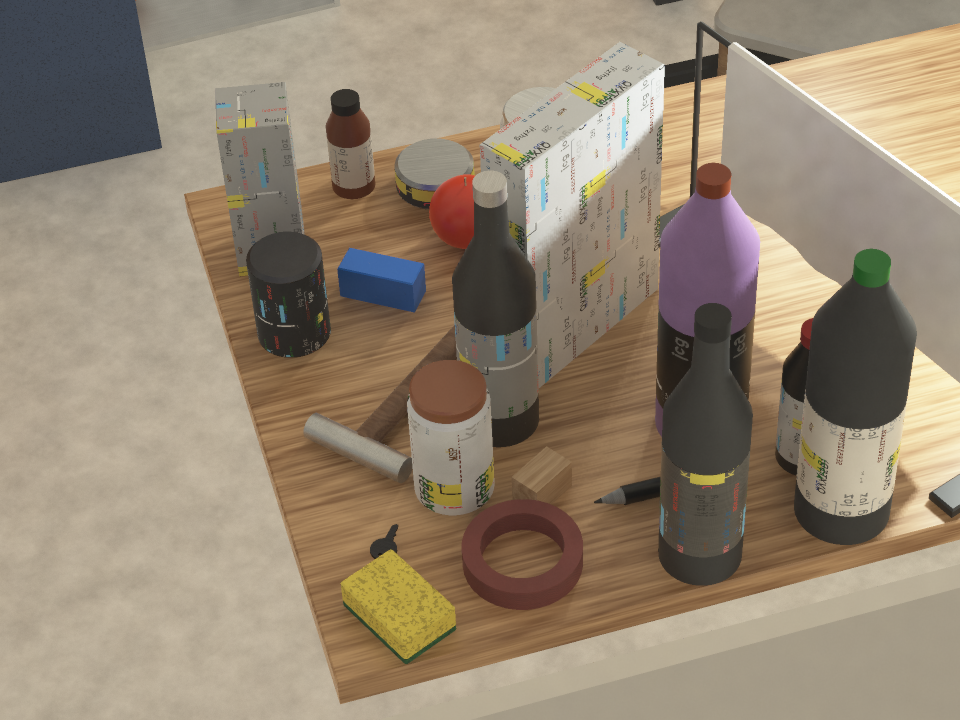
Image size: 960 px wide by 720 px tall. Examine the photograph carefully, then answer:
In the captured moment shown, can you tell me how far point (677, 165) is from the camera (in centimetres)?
234.9

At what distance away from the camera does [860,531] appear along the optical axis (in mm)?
1957

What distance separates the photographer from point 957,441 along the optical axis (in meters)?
2.05

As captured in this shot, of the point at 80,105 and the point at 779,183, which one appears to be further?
the point at 80,105

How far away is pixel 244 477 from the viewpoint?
3.31m

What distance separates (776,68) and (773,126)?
1.350 ft

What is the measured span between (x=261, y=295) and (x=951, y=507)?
68.5 centimetres

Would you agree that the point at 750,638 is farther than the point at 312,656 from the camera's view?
No

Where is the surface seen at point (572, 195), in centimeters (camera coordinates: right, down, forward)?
(8.5, -15.1, 199.4)

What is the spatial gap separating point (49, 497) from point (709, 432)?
5.641 ft

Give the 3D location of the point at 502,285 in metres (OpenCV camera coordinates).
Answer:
(0.020, -0.066, 1.930)

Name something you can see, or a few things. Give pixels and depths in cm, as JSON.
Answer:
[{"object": "sponge", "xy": [398, 606], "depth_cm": 189.7}, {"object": "block", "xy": [382, 279], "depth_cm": 218.3}]

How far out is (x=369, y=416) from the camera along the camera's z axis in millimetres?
2077

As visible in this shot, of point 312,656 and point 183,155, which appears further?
point 183,155

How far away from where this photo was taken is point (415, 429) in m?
1.94

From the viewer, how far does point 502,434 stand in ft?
6.75

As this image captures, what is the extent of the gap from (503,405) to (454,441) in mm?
110

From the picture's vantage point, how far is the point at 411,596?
6.247 feet
